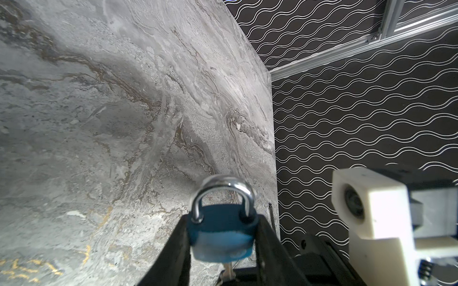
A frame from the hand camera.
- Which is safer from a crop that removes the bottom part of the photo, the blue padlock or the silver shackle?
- the silver shackle
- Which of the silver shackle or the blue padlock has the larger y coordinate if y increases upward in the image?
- the silver shackle
